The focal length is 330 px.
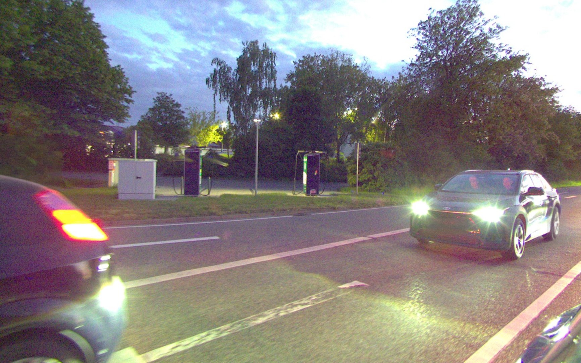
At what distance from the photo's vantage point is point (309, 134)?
40.1 m

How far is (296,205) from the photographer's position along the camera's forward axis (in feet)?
43.1

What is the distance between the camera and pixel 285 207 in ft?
39.9

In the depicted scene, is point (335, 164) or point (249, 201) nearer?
point (249, 201)

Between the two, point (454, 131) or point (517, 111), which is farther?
point (517, 111)

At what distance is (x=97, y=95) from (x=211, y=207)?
40.0ft

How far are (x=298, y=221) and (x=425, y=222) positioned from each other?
4194 mm

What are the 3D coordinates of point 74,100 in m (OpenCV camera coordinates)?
(-12.20, -4.40, 18.33)

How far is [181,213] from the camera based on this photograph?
33.9ft

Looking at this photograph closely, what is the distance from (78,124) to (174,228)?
17.4 metres

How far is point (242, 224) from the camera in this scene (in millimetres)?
9293

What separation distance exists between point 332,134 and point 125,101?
2122 cm

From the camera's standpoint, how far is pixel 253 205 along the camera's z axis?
485 inches

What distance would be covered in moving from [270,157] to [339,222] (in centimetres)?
2505

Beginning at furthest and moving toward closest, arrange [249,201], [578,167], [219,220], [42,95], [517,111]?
[578,167], [517,111], [42,95], [249,201], [219,220]

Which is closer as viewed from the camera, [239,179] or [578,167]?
[239,179]

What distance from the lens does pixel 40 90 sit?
76.4ft

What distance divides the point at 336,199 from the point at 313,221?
6313 mm

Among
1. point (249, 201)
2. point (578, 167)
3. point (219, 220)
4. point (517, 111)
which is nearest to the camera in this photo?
point (219, 220)

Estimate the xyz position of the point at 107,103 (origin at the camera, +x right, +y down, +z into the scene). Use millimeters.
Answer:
(-10943, -4444, 19404)

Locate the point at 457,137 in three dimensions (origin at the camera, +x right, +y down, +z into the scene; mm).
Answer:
(16155, -4078, 32639)

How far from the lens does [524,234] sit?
626 cm

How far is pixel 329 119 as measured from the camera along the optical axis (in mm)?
36418
